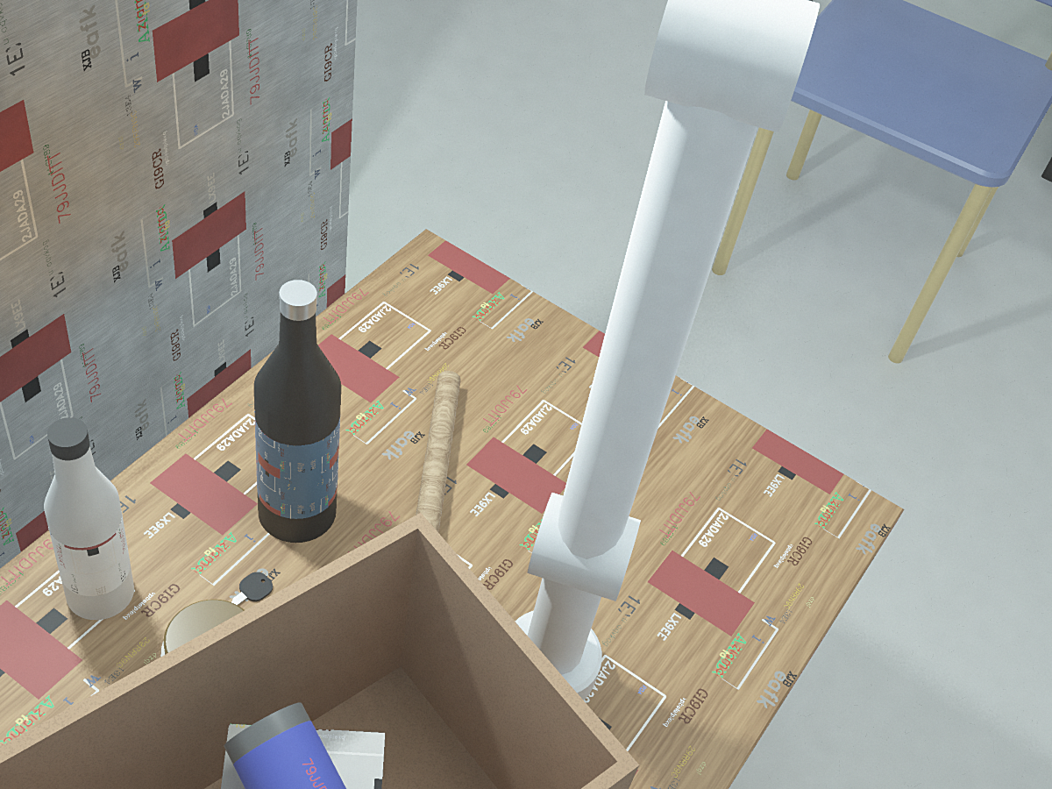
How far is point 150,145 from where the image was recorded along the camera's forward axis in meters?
1.26

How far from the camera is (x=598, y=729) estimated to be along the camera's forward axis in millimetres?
917

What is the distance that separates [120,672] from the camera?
1134mm

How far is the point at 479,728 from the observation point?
1.08 metres

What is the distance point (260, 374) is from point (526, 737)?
0.38 meters

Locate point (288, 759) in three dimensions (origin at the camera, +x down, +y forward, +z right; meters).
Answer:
(0.254, 0.897, -0.165)

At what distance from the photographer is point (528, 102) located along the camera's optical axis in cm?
284.4

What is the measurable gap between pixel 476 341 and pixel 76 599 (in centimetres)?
52.2

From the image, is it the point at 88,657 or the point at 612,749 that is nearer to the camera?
the point at 612,749

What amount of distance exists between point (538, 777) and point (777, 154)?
2067mm

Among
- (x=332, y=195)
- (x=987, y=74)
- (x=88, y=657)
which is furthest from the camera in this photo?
(x=987, y=74)

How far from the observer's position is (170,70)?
4.029 ft

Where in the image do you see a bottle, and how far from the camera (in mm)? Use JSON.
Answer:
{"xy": [297, 425], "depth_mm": 1115}

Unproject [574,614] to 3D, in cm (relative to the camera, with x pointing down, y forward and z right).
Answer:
(18.3, 107.5, 4.0)

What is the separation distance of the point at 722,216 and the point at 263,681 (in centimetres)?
52.8

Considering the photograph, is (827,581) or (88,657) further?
(827,581)

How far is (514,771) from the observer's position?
1062 millimetres

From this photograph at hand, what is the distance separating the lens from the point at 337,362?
55.38 inches
